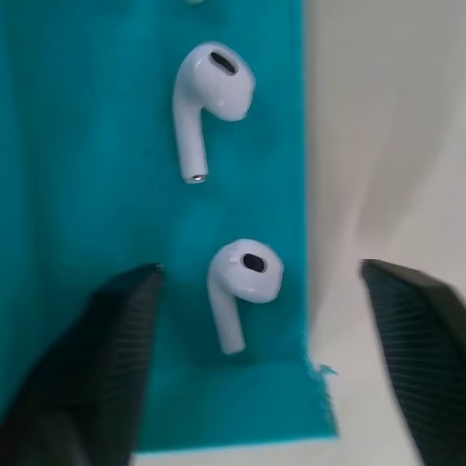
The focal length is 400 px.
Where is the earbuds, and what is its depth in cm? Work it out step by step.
Location: (243, 276)
Opposite edges: (215, 323), (265, 244)
Apparent size = sqrt((265 - 215)**2 + (323 - 244)**2) = 93 px
True size ~ 2.7 cm
Depth = focal length * true size / apparent size = 400 * 2.7 / 93 = 11.6 cm
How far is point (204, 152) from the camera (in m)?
0.105
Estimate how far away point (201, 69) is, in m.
0.090
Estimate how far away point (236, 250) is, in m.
0.107
